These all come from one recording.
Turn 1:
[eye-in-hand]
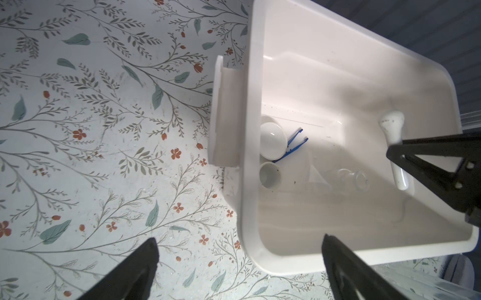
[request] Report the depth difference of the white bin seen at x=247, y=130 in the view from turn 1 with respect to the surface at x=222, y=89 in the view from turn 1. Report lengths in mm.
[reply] approximately -25 millimeters
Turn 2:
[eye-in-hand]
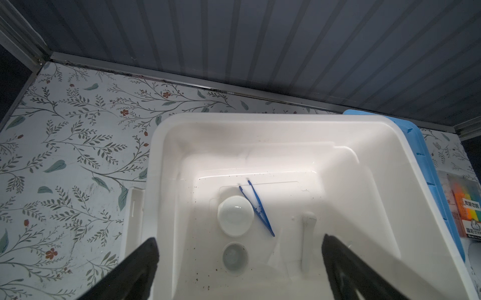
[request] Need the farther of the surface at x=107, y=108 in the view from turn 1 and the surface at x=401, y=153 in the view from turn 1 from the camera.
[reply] the surface at x=107, y=108 in the view from turn 1
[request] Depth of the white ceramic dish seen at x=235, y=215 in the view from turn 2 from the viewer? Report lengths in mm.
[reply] approximately 302 millimeters
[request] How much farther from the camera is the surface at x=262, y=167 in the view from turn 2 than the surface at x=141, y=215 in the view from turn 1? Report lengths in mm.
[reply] 98 millimeters
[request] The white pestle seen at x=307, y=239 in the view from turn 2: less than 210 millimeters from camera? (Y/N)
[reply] N
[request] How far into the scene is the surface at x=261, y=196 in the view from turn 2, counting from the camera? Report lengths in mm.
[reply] approximately 341 millimeters
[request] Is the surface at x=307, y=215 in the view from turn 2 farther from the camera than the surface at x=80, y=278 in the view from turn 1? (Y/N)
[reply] Y
